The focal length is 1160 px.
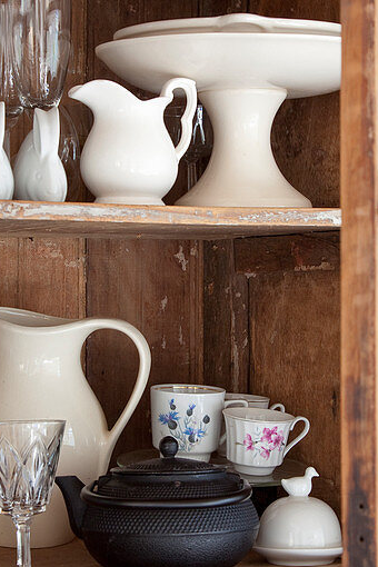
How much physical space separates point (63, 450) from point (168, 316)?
0.33 metres

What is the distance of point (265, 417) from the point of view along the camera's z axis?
147cm

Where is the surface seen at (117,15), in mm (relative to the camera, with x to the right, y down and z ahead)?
(-100, -375, 1619)

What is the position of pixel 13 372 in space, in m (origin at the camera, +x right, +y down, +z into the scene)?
(-0.21, 0.11, 1.41)

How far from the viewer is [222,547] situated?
1242 mm

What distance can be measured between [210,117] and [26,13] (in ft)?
0.94

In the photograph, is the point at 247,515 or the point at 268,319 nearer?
the point at 247,515

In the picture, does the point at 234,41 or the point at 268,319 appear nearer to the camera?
the point at 234,41

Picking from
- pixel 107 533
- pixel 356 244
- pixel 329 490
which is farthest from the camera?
pixel 329 490

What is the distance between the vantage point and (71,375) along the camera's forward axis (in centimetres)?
144

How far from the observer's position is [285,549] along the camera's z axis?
1.33 meters

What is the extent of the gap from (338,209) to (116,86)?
0.31 metres

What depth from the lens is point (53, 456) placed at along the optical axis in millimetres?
1250

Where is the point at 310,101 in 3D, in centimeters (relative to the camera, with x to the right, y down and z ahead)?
(16, -24, 152)

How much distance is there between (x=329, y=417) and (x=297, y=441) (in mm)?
56

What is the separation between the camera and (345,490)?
921mm

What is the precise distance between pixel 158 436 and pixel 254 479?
14 centimetres

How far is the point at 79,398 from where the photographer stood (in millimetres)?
1440

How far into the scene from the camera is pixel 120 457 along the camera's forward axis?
154 cm

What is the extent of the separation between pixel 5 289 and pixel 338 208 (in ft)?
1.50

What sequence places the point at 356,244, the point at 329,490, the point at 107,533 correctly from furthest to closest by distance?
the point at 329,490
the point at 107,533
the point at 356,244

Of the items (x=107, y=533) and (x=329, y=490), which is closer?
(x=107, y=533)

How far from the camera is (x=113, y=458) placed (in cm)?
160
